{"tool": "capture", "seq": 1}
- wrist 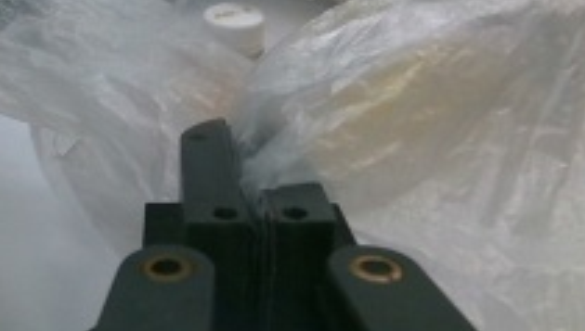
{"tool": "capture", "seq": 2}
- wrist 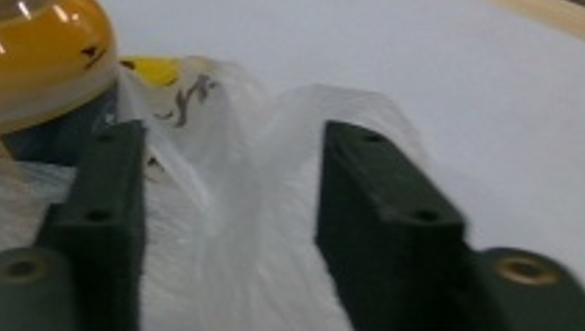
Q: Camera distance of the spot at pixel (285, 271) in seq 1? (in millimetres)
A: Depth: 81 mm.
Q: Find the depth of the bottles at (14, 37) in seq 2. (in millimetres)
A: 149 mm, roughly.
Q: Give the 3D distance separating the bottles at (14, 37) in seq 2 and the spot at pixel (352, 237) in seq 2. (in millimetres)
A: I get 110 mm.
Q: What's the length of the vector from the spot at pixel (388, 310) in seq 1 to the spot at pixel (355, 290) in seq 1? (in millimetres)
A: My estimate is 4 mm.
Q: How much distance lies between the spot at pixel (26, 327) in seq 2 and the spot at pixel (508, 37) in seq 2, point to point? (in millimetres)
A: About 383 mm.
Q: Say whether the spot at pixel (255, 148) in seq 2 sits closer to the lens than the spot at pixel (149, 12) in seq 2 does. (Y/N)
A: Y
